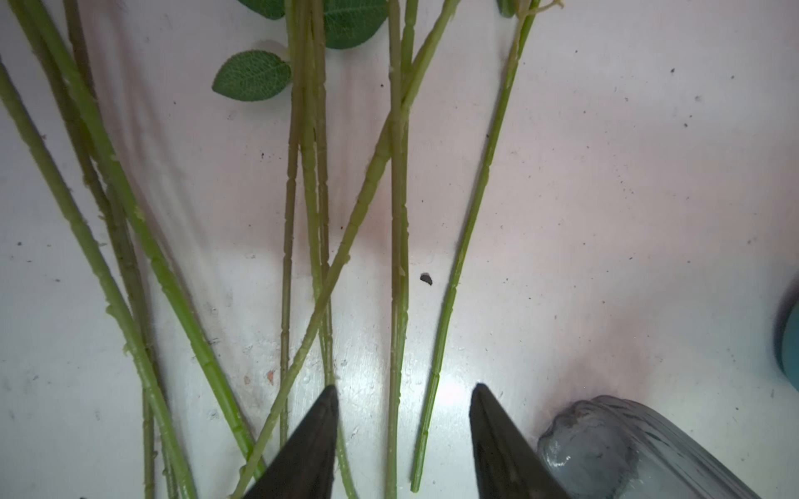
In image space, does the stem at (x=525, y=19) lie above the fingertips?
Yes.
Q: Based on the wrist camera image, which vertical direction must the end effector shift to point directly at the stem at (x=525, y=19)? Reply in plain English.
For the fingers to point right at the stem at (x=525, y=19), the wrist-cam view says move up.
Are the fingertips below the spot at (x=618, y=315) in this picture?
Yes.
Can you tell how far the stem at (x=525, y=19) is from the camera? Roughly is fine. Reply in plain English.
The stem at (x=525, y=19) lies at roughly 0.15 m from the camera.
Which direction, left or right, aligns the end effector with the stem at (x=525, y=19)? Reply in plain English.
To reach the stem at (x=525, y=19), the hand has to go right.
